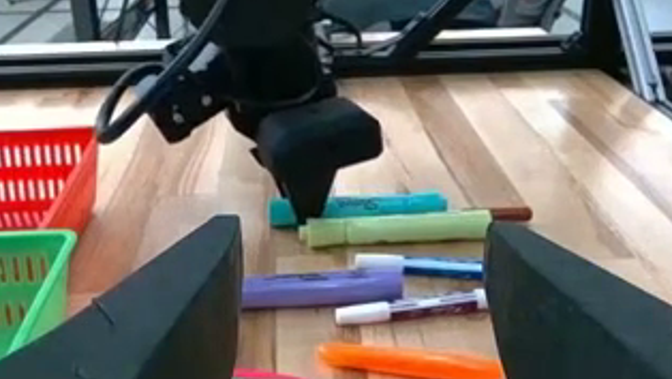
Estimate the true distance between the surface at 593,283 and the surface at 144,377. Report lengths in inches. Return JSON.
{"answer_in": 2.1}

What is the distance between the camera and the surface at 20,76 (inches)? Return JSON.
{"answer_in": 29.2}

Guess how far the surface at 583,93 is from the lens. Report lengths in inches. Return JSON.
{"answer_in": 28.0}

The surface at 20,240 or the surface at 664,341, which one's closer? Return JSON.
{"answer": "surface at 664,341"}

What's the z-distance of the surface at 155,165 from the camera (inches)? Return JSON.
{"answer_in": 22.3}

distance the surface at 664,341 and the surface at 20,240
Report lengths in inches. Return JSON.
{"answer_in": 13.1}

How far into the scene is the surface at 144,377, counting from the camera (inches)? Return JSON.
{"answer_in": 2.4}

